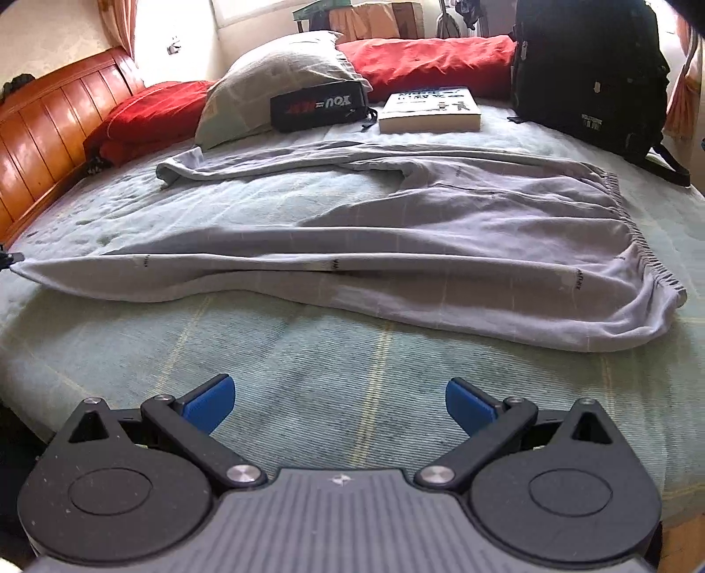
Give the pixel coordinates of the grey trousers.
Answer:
(441, 247)

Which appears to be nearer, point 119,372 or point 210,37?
point 119,372

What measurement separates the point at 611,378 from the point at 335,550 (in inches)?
8.65

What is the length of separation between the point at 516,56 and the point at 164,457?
0.80 meters

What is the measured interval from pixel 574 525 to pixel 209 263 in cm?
30.1

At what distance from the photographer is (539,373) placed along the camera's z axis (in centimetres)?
17.7

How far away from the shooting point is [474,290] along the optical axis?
0.739 feet

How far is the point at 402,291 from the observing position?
0.23m

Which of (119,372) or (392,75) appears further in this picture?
(392,75)

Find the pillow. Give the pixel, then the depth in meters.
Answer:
(273, 93), 0.620 meters

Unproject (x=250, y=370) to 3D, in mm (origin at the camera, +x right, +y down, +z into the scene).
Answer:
(-62, 45, 216)

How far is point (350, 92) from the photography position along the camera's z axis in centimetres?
57.9

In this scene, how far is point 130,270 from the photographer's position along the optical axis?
291mm

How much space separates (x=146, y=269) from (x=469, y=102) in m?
0.63

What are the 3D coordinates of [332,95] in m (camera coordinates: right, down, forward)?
(-0.020, -0.433, 0.586)

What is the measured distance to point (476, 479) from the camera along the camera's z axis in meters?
0.05

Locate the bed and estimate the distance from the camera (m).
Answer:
(353, 375), 0.200 m

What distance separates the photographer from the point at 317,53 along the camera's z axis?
2.117 feet

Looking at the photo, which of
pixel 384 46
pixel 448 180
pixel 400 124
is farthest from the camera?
pixel 384 46

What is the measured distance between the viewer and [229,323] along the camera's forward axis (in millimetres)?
247
